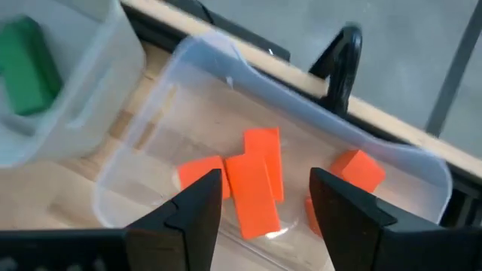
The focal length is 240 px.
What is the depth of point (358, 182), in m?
0.205
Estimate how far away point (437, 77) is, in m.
1.245
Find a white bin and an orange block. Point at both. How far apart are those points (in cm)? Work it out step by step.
White bin: at (47, 136), depth ≈ 15.2 cm
Orange block: at (258, 219), depth ≈ 17.7 cm
Difference in the image plane ≈ 14.7 cm
Depth difference = 17.7 - 15.2 = 2.5 cm
Straight-line distance = sqrt(difference in the image plane^2 + depth difference^2) = sqrt(14.7^2 + 2.5^2) = 14.9 cm
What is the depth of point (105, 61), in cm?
17.1
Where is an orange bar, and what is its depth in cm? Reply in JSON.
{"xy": [193, 169], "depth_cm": 16.4}
